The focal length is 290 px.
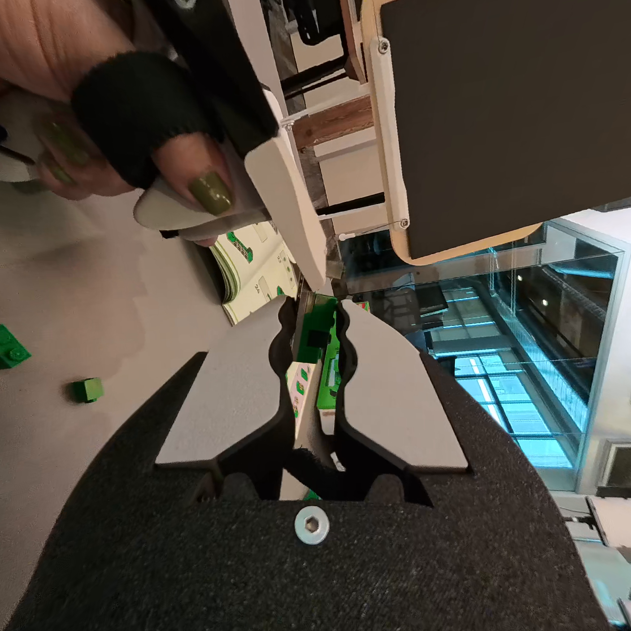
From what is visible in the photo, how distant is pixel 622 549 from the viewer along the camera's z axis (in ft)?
4.324

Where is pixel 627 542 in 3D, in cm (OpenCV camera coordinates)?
(146.3, 106.7, 133.4)

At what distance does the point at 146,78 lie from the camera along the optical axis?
0.267ft

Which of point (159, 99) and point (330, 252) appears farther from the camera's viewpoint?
point (330, 252)

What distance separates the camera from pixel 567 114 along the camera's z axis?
0.380 metres

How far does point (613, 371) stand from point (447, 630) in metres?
3.710

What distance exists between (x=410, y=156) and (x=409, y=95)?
64 millimetres

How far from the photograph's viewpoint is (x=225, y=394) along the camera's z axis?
0.255ft

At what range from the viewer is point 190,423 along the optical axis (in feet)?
0.229

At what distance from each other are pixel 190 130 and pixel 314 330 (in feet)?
0.270

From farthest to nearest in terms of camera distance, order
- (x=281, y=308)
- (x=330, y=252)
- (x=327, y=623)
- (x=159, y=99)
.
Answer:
(x=330, y=252) > (x=281, y=308) > (x=159, y=99) > (x=327, y=623)

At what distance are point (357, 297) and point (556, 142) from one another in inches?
123.92

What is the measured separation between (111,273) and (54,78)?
10.2 centimetres

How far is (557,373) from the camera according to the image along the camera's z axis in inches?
162.48

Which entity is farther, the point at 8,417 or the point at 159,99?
the point at 8,417

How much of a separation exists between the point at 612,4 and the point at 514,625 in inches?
22.76

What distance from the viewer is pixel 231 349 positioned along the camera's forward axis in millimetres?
94

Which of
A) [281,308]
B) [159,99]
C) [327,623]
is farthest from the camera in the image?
[281,308]

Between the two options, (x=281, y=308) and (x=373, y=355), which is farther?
(x=281, y=308)

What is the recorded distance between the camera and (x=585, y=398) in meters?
3.644

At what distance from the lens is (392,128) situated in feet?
1.176

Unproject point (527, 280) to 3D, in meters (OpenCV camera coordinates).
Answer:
(3.403, -0.540, 4.714)

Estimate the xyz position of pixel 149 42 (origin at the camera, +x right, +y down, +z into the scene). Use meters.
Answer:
(-0.055, -0.090, 0.099)
